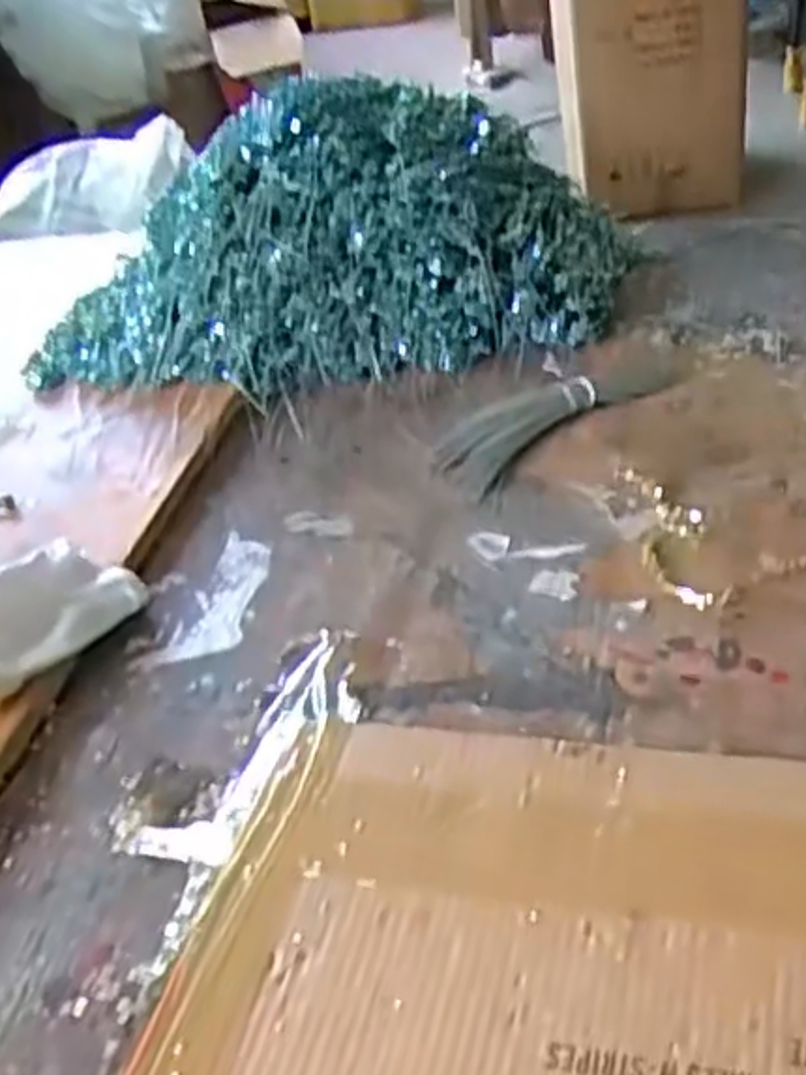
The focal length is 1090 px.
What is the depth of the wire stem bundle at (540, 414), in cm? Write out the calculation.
Edge pixels: (448, 477), (653, 353)
Real size ≈ 16.7 cm
Apparent size = √((653 - 448)² + (477 - 353)²) = 240 px
Depth = focal length × real size / apparent size = 1090 × 16.7 / 240 = 75.8 cm
